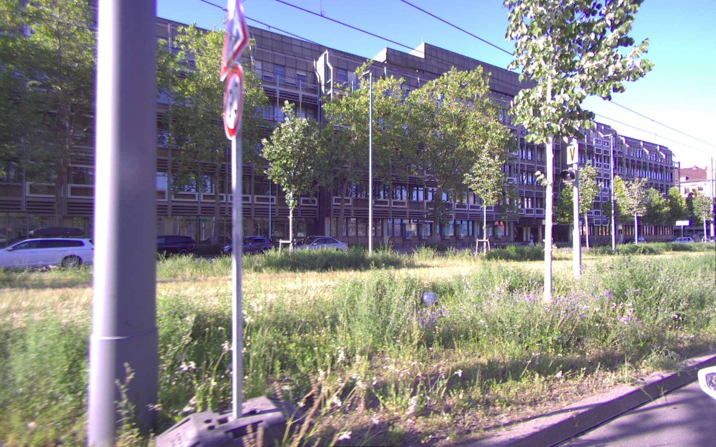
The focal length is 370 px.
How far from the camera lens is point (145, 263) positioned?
2.45 metres

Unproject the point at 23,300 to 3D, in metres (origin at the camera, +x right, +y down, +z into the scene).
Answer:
(-5.64, 1.19, 6.15)

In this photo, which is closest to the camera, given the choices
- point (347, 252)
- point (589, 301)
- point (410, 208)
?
point (589, 301)

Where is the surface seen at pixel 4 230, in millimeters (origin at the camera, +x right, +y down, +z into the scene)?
(-34022, 341, 35028)

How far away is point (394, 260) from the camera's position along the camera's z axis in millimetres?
14325

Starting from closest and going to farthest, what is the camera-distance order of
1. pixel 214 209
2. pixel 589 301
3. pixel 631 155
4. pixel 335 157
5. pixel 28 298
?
pixel 589 301 → pixel 28 298 → pixel 214 209 → pixel 335 157 → pixel 631 155

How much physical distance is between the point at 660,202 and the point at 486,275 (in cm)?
7191

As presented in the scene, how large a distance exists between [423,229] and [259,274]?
3762cm

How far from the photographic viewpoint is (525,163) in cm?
5834

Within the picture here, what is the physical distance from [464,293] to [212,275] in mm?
7289

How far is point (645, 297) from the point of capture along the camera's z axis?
5.53 metres

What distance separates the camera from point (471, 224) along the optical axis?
51.1 metres

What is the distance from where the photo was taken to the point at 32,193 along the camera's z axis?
94.4 feet

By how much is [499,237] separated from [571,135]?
5099 centimetres

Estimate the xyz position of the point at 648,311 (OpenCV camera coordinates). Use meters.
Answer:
(4.13, 1.17, 5.27)

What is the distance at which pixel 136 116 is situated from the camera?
2.42 metres

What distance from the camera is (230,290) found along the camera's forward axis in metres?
7.96

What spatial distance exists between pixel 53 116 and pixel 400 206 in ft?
105

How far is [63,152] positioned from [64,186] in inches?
318

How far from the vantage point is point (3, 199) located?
27889 millimetres

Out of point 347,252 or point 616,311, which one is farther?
point 347,252

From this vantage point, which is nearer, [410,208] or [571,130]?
[571,130]

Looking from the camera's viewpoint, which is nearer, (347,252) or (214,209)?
(347,252)
